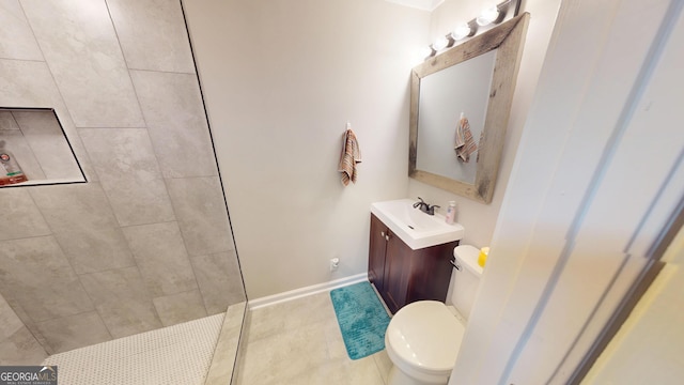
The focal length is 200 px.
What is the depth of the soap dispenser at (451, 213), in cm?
133.2
